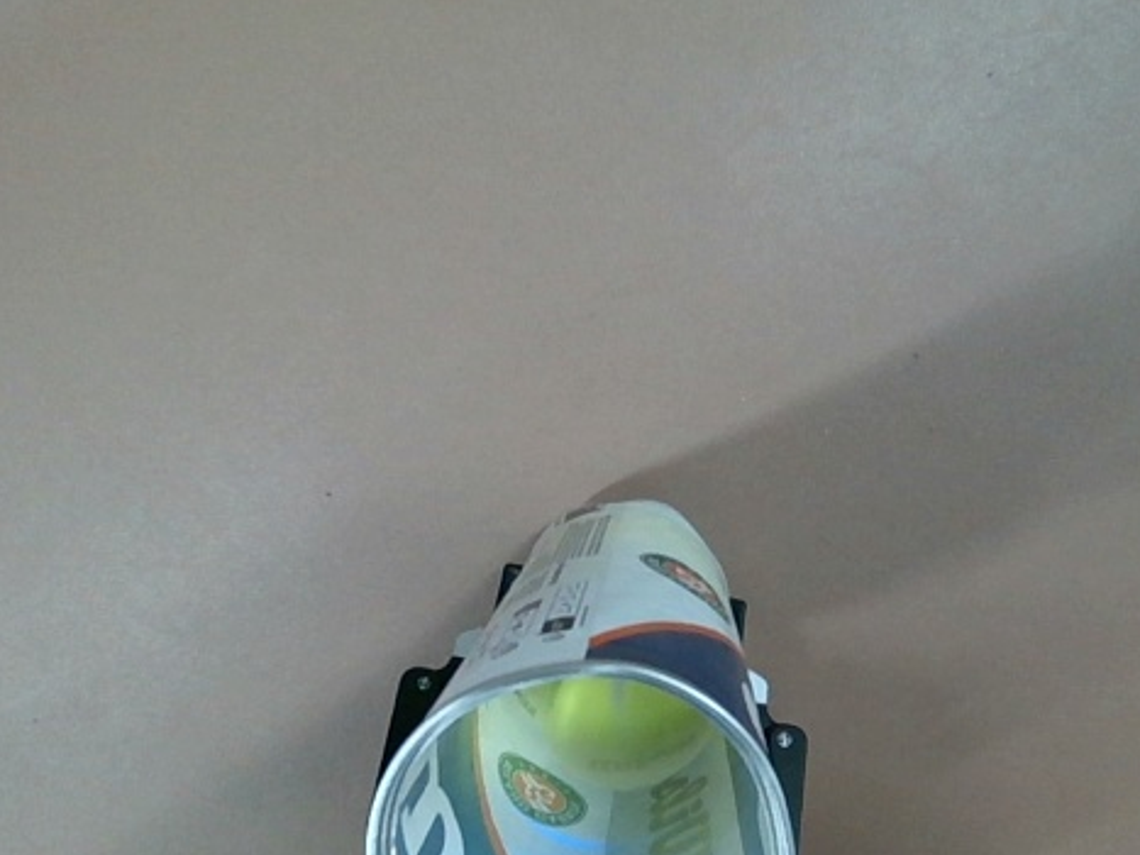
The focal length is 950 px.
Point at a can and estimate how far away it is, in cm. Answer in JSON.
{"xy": [579, 836], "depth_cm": 21.2}
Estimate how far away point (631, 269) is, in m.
0.340
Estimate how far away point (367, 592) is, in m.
0.370
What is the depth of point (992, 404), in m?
0.348
